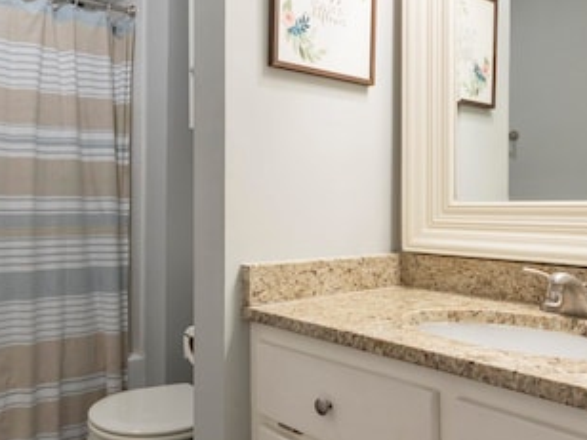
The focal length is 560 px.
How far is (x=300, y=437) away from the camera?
1.14m

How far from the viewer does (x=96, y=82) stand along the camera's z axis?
7.18 feet

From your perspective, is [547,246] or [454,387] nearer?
[454,387]

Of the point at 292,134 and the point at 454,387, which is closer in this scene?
the point at 454,387

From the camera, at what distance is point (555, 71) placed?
54.2 inches

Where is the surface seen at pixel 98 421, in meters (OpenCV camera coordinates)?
(-0.58, 0.59, 1.64)

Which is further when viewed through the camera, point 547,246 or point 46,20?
point 46,20

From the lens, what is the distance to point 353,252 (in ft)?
4.83

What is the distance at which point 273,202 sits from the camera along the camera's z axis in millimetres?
1276

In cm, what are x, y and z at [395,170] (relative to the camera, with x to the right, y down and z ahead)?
(27, -14, 158)

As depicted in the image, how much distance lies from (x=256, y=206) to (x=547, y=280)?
2.08 feet

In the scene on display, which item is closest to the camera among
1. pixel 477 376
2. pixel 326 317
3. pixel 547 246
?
pixel 477 376

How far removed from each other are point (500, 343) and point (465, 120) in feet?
1.83

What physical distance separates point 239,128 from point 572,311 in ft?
2.46

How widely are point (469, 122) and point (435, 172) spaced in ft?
0.50

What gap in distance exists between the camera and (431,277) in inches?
59.7

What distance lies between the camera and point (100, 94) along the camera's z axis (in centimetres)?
220

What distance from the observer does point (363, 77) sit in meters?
1.44

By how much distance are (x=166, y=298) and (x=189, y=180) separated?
1.65ft

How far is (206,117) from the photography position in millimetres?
1213

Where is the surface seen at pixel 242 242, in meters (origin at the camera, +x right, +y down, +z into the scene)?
(-0.12, 0.05, 1.23)

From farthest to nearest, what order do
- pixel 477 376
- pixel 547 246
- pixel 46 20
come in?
pixel 46 20
pixel 547 246
pixel 477 376

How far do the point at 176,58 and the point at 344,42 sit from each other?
3.57 feet
